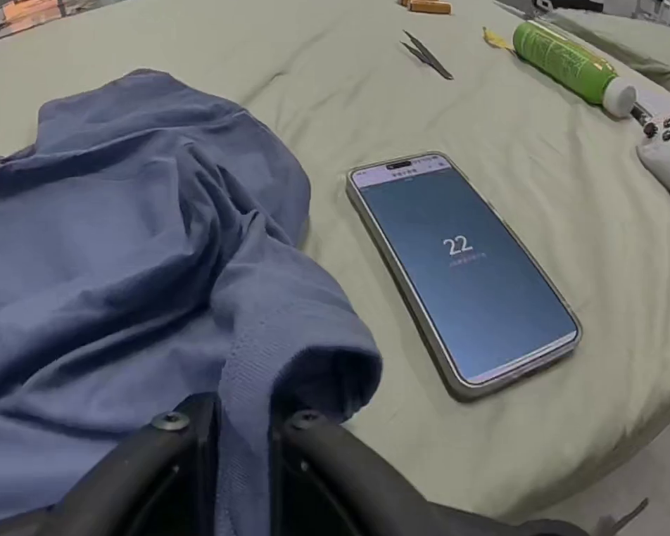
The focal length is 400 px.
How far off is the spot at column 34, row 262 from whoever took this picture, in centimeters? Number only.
16.2

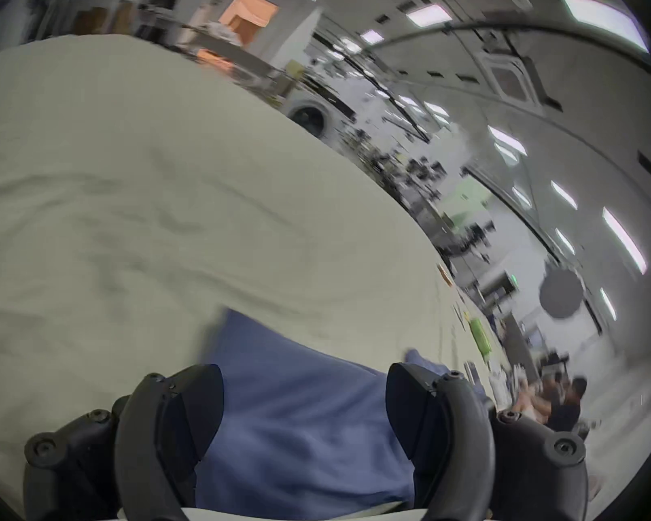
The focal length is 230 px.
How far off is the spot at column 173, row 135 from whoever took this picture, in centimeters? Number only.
23.5

